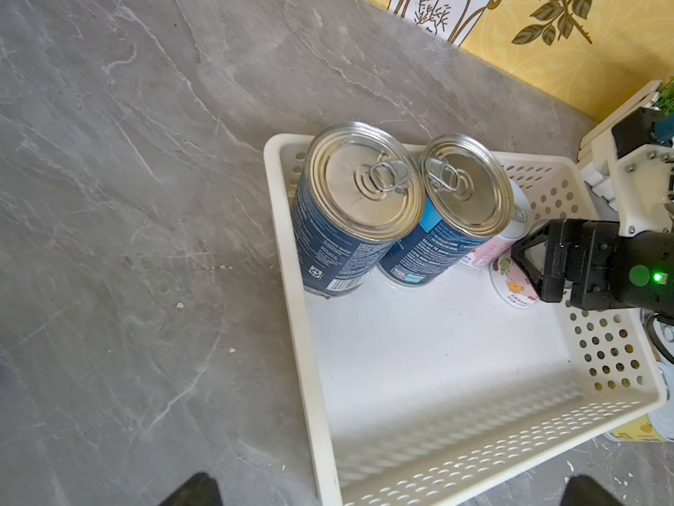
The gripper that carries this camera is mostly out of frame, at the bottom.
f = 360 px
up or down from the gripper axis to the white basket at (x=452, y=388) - down
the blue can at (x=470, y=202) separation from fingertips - 23 cm
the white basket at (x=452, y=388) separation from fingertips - 26 cm
